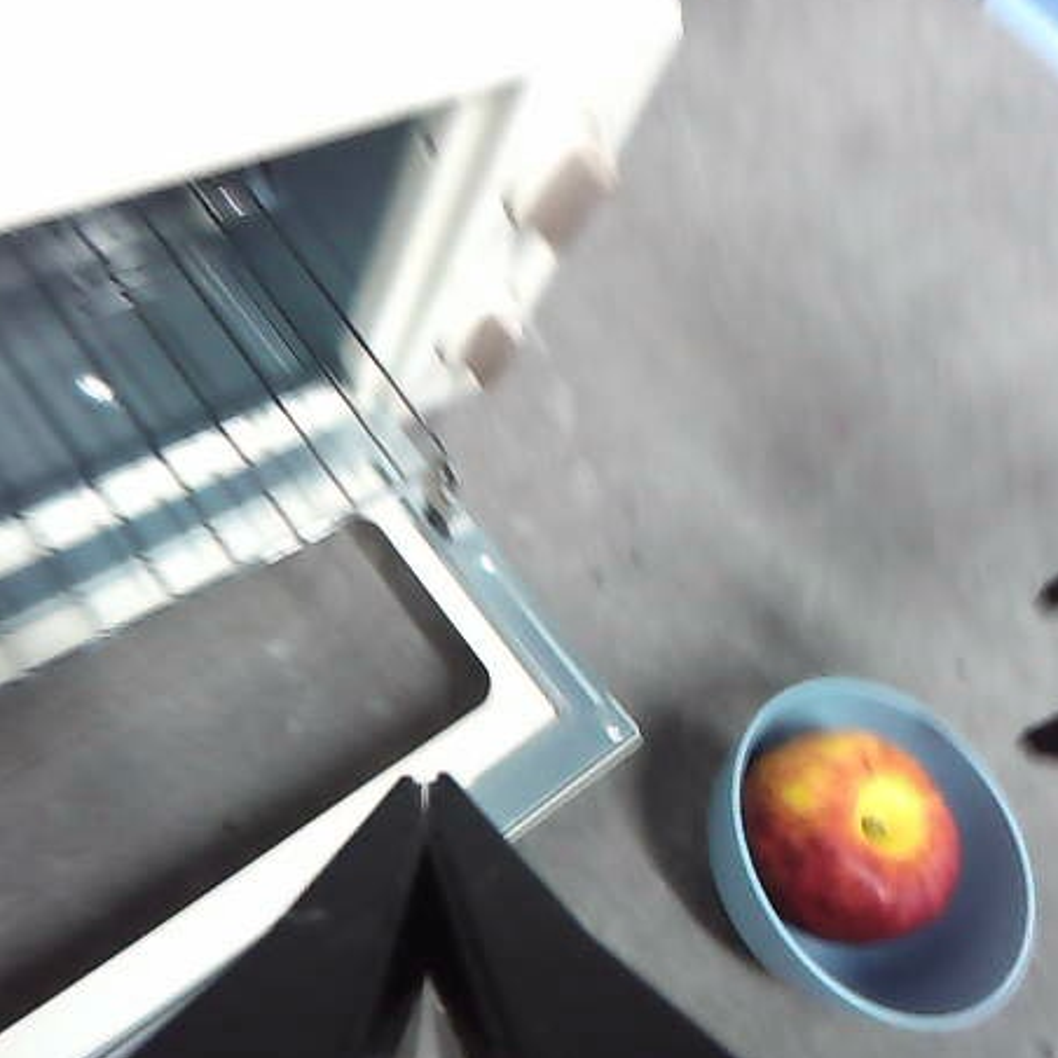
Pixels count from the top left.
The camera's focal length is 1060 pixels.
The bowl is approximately 12 centimeters in width.
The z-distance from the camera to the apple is 38 centimeters.
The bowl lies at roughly 39 centimeters from the camera.
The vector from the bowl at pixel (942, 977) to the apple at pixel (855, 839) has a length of 6 centimeters.
